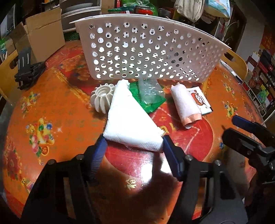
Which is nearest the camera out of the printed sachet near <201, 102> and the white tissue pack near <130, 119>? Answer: The white tissue pack is in front.
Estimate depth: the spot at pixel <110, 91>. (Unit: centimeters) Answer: Depth: 13.3 cm.
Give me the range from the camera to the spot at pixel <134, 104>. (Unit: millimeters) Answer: It's roughly 115 mm from the lens.
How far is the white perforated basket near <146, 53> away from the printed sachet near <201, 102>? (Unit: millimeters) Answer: Looks like 135 mm.
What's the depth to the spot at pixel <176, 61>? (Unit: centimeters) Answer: Looks like 15.6 cm.
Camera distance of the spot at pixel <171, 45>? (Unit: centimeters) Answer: 13.2 cm from the camera.
